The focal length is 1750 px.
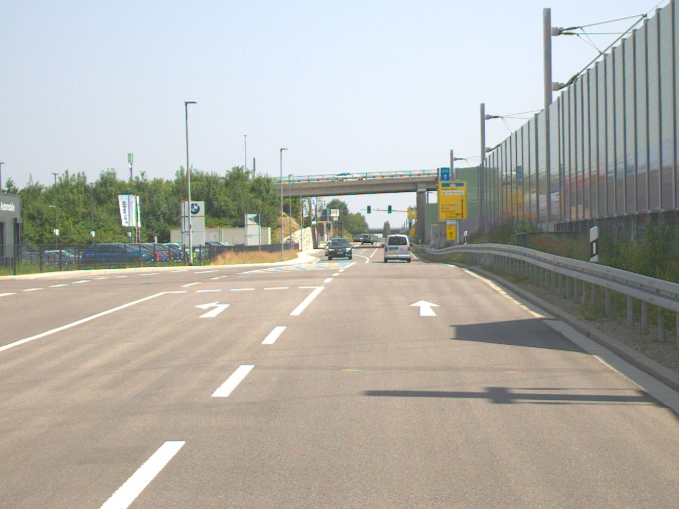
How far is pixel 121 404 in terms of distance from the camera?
48.4 feet

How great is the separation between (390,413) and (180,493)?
165 inches

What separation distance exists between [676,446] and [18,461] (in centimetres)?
447

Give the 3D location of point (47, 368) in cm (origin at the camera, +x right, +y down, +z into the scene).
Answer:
(-307, 120, 1847)

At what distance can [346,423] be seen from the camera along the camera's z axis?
1321cm

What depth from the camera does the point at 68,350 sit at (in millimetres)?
21368

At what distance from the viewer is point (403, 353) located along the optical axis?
64.5ft

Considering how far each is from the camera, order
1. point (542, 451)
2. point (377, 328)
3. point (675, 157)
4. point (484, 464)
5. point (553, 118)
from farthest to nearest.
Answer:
point (553, 118)
point (675, 157)
point (377, 328)
point (542, 451)
point (484, 464)

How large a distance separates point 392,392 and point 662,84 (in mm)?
27782

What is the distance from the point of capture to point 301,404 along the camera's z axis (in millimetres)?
14405

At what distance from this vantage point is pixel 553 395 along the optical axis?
15408 millimetres

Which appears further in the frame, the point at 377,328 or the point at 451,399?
the point at 377,328

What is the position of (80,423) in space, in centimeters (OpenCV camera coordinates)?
(-196, 127, 1330)

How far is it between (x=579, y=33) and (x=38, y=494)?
61.6 meters

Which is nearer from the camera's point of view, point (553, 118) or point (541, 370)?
point (541, 370)

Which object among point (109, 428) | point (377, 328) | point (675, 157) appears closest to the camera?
point (109, 428)

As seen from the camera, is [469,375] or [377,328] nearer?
[469,375]

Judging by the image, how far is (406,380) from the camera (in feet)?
54.9

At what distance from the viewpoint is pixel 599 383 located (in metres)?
16.5

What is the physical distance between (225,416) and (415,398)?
2051 millimetres

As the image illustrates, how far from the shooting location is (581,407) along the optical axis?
14397mm

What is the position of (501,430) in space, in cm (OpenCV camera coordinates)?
(118, 127, 1272)

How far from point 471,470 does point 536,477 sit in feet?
1.57
